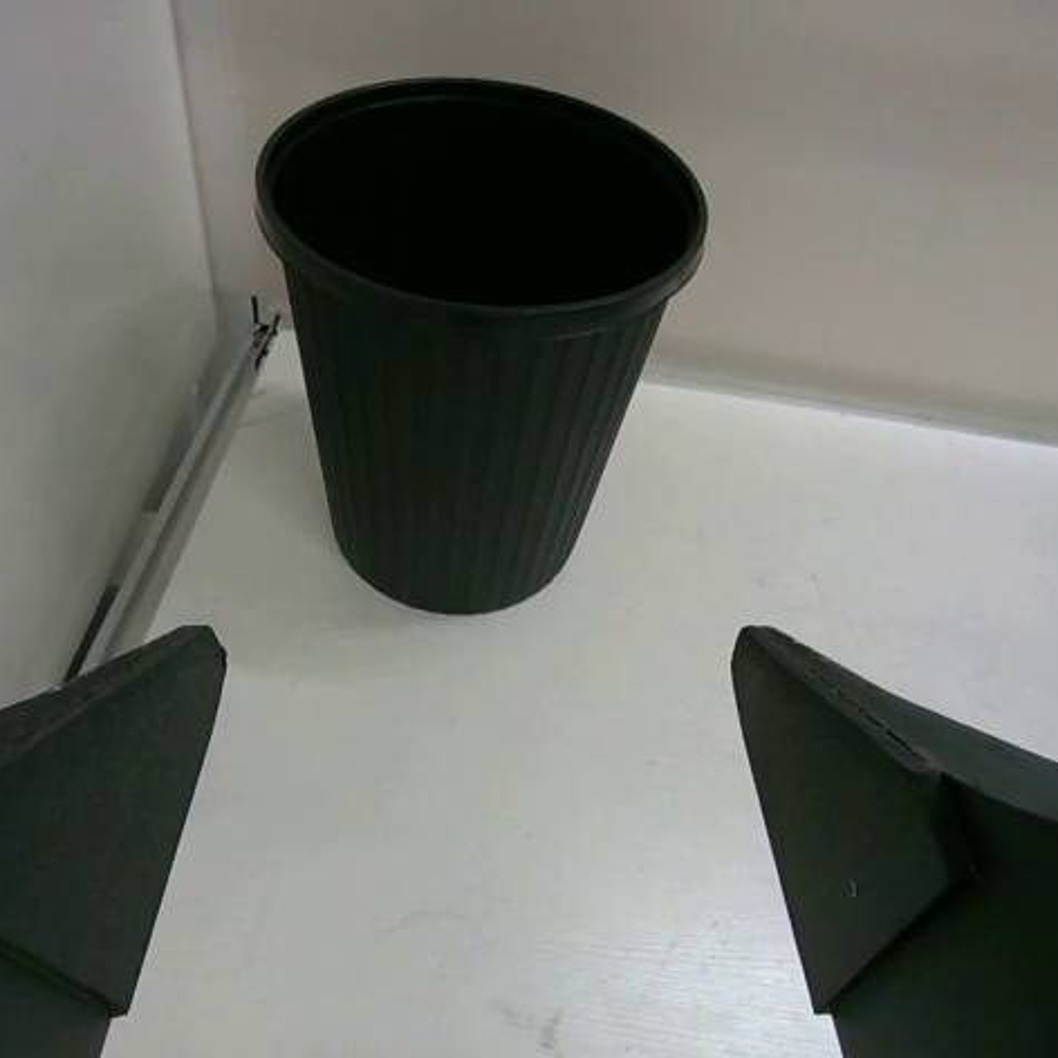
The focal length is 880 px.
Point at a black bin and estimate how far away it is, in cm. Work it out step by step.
Position in the image: (485, 240)
Opposite edges: (450, 78), (566, 562)
Size in the image = √((566 − 450)² + (562 − 78)²) = 498 px
True size ≈ 31.7 cm
Depth = focal length × true size ÷ size in the image = 880 × 31.7 ÷ 498 = 56.0 cm
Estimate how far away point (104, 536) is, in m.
0.646
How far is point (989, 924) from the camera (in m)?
0.074
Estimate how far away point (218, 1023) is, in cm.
43.8
